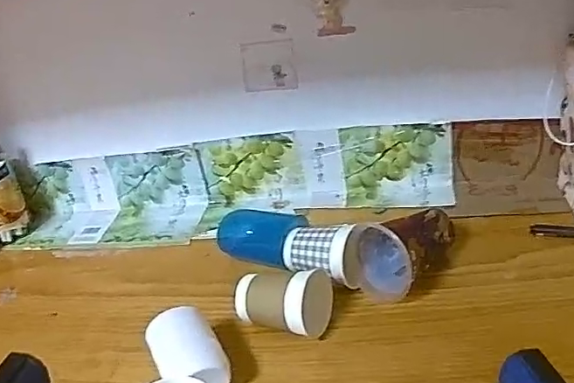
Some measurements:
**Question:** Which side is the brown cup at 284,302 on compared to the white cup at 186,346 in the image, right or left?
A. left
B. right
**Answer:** B. right

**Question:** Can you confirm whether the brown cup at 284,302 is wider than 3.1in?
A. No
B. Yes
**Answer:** A. No

